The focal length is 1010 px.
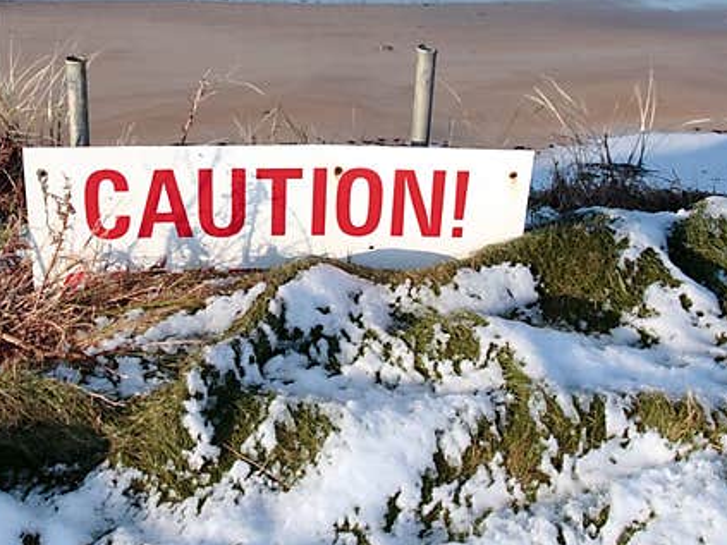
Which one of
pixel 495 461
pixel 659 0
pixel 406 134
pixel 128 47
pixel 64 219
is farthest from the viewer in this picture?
pixel 659 0

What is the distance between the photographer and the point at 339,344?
10.8 ft

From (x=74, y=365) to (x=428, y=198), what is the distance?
1409mm

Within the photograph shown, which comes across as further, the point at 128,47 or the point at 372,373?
the point at 128,47

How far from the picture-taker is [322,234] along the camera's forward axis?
3.76m

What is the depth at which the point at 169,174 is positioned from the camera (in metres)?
3.57

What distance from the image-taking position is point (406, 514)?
107 inches

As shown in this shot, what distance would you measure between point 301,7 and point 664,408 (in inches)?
562

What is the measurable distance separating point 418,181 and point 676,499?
145 centimetres

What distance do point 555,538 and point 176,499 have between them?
0.99 meters

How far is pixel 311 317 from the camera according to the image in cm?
332

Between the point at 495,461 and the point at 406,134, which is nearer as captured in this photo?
the point at 495,461

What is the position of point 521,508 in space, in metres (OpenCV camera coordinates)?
(0.41, 0.62, 2.77)

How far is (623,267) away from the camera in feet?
12.2

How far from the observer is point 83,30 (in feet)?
46.5

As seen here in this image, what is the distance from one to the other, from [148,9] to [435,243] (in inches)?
527

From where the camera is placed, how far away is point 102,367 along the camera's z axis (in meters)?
3.17

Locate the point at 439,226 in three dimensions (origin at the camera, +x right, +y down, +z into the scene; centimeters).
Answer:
(28, -18, 378)

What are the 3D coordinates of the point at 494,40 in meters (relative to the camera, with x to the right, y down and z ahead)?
(1.86, -3.34, 14.48)

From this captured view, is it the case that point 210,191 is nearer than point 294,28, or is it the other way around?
point 210,191

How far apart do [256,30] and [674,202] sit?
10094 millimetres

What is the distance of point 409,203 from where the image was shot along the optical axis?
3.72m

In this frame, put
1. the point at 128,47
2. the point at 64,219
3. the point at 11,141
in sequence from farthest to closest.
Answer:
1. the point at 128,47
2. the point at 11,141
3. the point at 64,219
